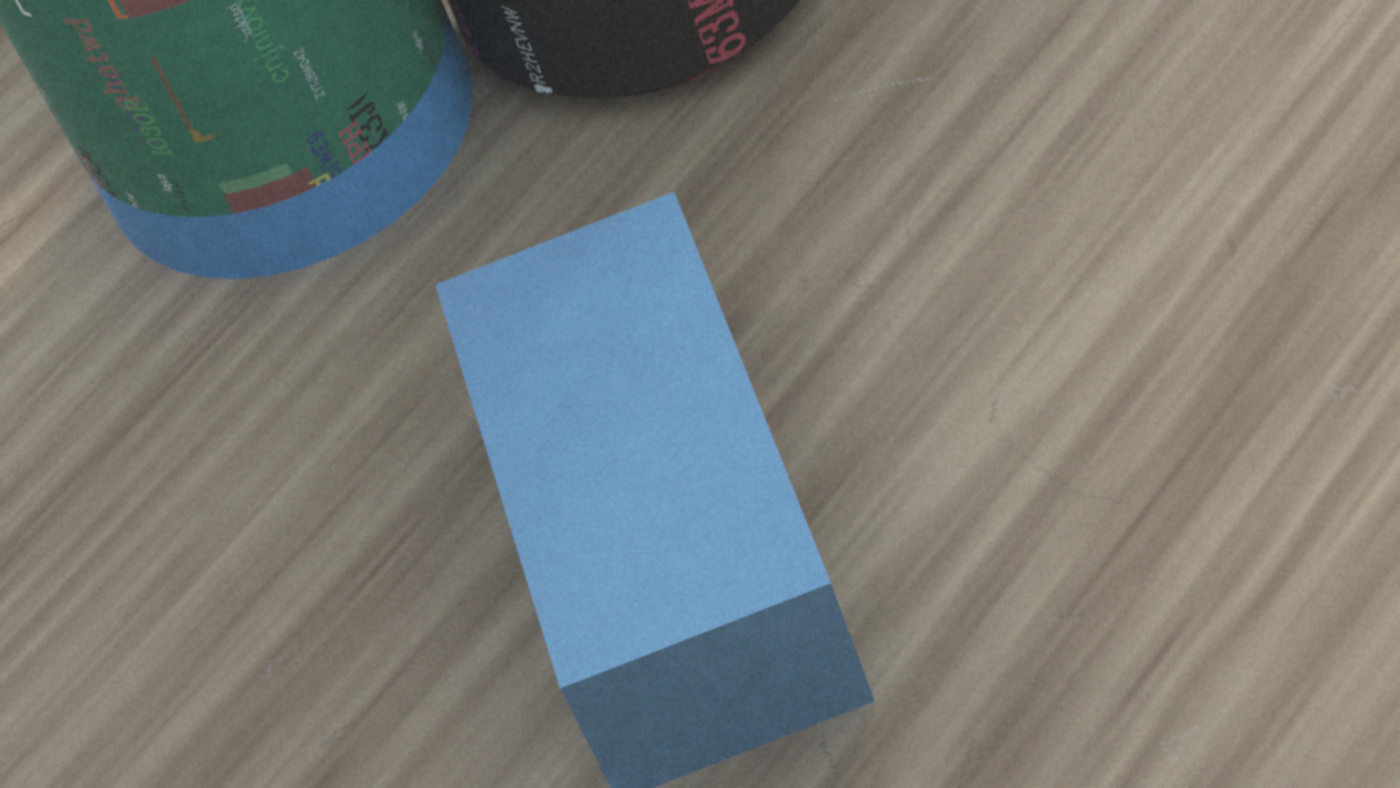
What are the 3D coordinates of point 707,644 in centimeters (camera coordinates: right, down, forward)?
(0.1, 3.2, 38.9)

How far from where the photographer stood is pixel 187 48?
452mm

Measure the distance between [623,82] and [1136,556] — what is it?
12.5cm

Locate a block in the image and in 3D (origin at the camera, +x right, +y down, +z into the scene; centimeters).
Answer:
[649,500], at (-0.7, 1.4, 40.3)

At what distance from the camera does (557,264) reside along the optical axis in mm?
436

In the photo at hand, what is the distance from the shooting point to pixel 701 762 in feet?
1.332

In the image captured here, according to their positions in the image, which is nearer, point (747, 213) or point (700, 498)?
point (700, 498)

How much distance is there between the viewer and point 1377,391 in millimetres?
419

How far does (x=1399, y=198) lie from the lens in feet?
1.443

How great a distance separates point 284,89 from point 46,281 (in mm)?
66

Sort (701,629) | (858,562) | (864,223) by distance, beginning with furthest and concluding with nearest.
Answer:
(864,223) > (858,562) > (701,629)

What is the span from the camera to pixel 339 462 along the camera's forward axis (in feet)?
1.508

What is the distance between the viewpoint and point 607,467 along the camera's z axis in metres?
0.409

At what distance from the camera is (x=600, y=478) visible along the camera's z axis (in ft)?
1.339

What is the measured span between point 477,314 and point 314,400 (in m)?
0.047

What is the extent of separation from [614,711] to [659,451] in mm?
37

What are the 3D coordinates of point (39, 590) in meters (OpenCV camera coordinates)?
(-0.099, 0.030, 0.459)

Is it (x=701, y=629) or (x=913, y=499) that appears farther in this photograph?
(x=913, y=499)
